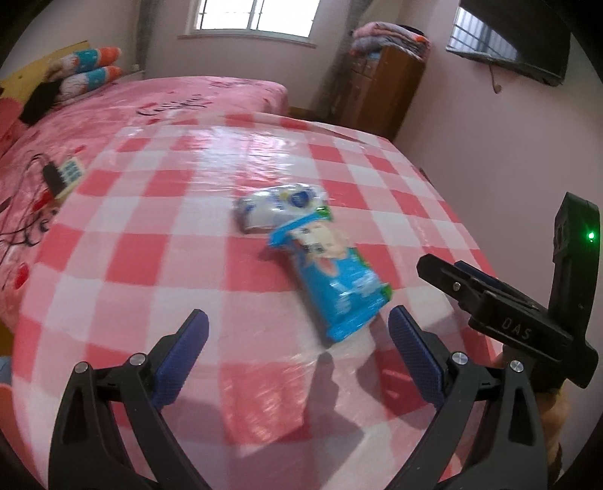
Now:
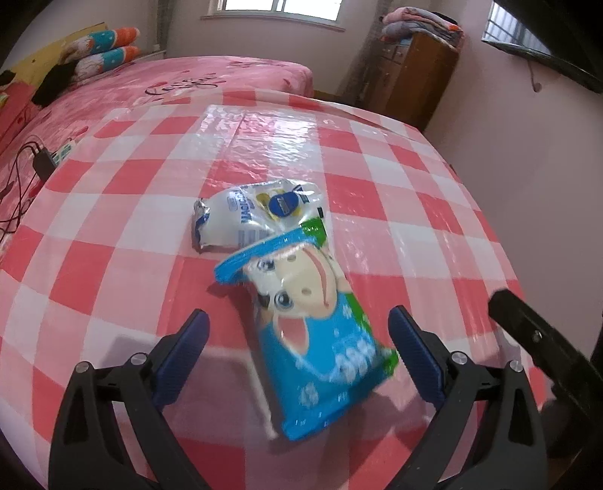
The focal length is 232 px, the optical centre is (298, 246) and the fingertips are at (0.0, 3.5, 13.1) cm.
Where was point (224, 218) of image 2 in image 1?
[264, 208]
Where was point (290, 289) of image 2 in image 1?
[321, 242]
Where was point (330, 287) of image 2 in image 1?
[343, 244]
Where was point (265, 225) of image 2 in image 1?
[290, 212]
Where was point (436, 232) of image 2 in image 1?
[407, 216]
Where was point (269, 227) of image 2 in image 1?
[293, 213]
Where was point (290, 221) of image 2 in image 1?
[305, 209]
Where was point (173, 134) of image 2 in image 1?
[192, 150]
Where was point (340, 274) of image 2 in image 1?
[346, 238]
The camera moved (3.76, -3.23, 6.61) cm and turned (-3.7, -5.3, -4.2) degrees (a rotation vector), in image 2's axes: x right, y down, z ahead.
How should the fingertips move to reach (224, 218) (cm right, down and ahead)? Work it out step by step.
Match in image 1: (264, 208)
Lens distortion: small
Corrected for the turn = (264, 208) rotated by (3.7, 5.3, 4.2) degrees = (289, 191)
Disparity in x = 289 − 224 = 65 px
Pixels from centre = 289 − 298 = -9 px
Depth = (focal length × move right − pixels from centre × move ahead) ÷ disparity = (232 × 3.76 − (-9) × 6.61) ÷ 65 = (872.32 − (-59.49)) ÷ 65 = 931.81 ÷ 65 = 14.3 cm
Right of the camera ≈ -4.7 cm
Down from the camera ≈ -1.8 cm
From the fingertips = (right, down, depth) − fingertips = (-4.7, -1.8, 14.3) − (0.0, 3.5, 13.1) = (-4.7, -5.3, 1.2) cm
Would the fingertips close on that exact spot? no
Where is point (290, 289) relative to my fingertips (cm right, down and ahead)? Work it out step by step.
Match in image 1: (321, 242)
Lens distortion: small
Corrected for the turn = (321, 242) rotated by (3.7, 5.3, 4.2) degrees = (344, 229)
Disparity in y = 229 − 289 = -60 px
Pixels from centre = 229 − 246 = -17 px
Depth = (focal length × move down − pixels from centre × move ahead) ÷ disparity = (232 × (-3.23) − (-17) × 6.61) ÷ (-60) = (-749.36 − (-112.37)) ÷ (-60) = -636.99 ÷ (-60) = 10.6 cm
Right of the camera = (x − centre x) × depth ÷ focal length = (290 − 298) × 10.6 ÷ 232 = -0.4 cm
Down from the camera = (y − centre y) × depth ÷ focal length = (289 − 246) × 10.6 ÷ 232 = 2.0 cm
From the fingertips = (right, down, depth) − fingertips = (-0.4, 2.0, 10.6) − (0.0, 3.5, 13.1) = (-0.4, -1.5, -2.5) cm
Would the fingertips close on that exact spot? no
